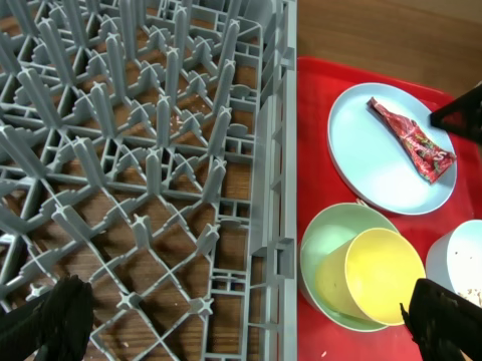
1. How far past the fingertips, in the pointing direction, is the red strawberry-print wrapper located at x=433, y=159? Answer in inches. Tell me briefly.
About 12.6 in, forward only.
2. For this image, determine the depth of the yellow cup. Answer in inches. Tell me briefly.
12.6 in, roughly.
3. Would the red tray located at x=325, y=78 remain out ahead of the end effector after it moves 7 in forward? Write 1 for yes and 0 for no.
1
4. Give the straight-line distance between the white plate located at x=375, y=165 and the tool tip. Answer in inches. Tell me briefly.
The gap is 14.0 in.
5. What planar move lines the claw up with the red tray, no forward motion? Answer in inches. Tell me briefly.
Move 4.0 in to the right and 0.1 in up.
6. Give the lateral move that would center the gripper on the yellow cup. Answer in inches. Tell me briefly.
It's 4.5 in to the right.
7. From the wrist camera, does the red strawberry-print wrapper show up left or right of the gripper? Tell me briefly.
For the red strawberry-print wrapper, it's right.
